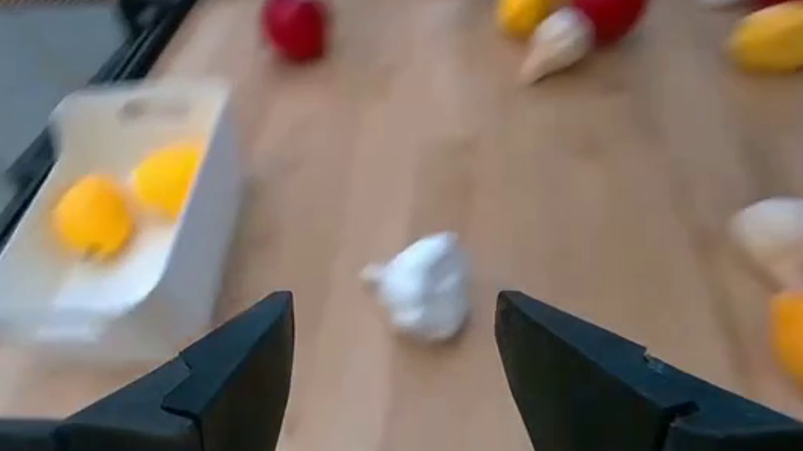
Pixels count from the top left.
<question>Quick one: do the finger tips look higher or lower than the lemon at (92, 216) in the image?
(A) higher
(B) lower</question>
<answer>B</answer>
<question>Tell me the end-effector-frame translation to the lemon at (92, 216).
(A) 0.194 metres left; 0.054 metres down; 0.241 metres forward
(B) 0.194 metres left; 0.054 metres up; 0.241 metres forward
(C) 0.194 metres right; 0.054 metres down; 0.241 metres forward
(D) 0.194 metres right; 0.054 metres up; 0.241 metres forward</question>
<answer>A</answer>
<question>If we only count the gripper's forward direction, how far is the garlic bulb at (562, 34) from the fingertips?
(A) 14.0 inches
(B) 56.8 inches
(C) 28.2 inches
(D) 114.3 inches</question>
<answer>A</answer>
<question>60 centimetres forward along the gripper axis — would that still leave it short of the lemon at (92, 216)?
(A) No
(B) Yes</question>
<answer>A</answer>
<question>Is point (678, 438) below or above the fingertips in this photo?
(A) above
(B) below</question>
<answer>B</answer>
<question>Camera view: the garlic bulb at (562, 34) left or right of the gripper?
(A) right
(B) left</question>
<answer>A</answer>
